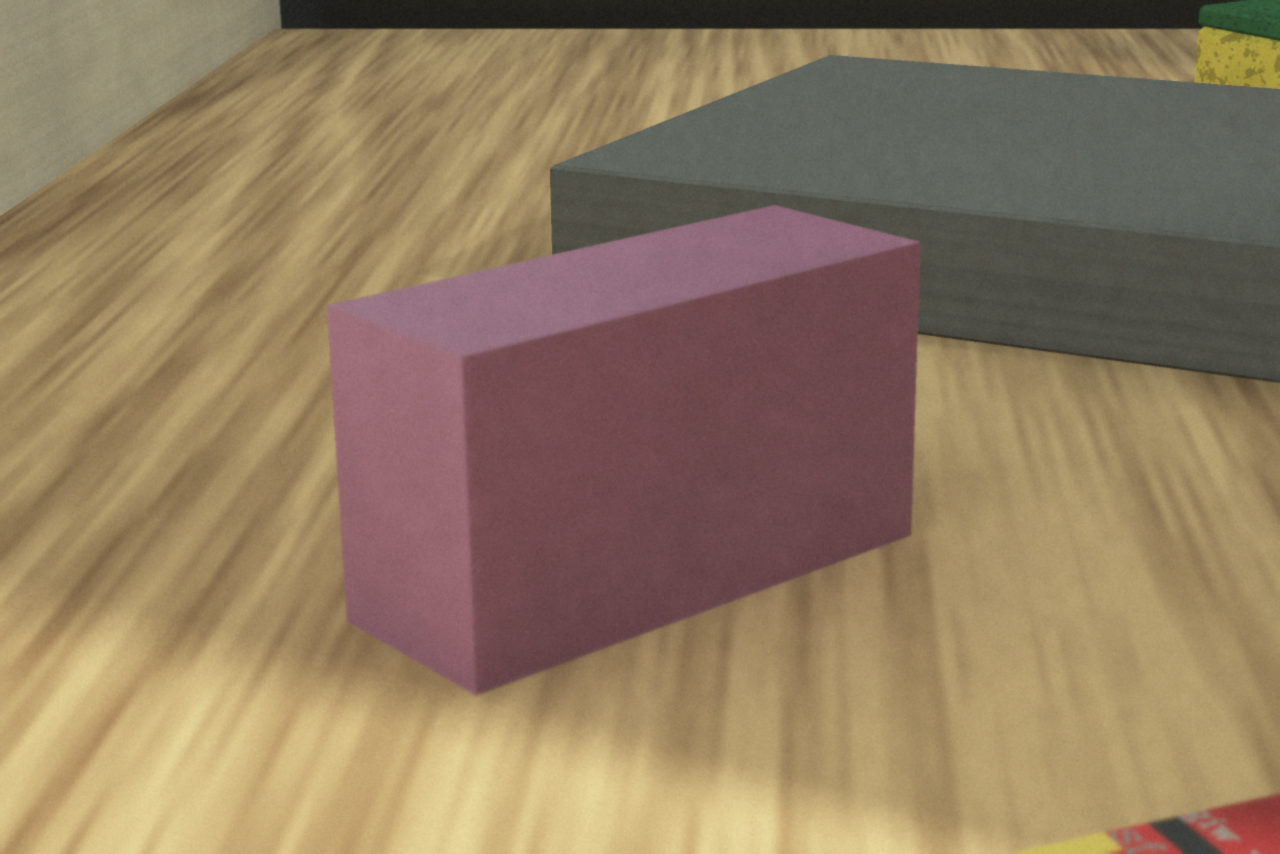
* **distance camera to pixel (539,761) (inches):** 10.9
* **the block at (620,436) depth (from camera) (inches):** 11.8
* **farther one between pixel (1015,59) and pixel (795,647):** pixel (1015,59)
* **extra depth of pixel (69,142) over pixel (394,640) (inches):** 11.7
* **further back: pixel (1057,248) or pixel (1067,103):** pixel (1067,103)
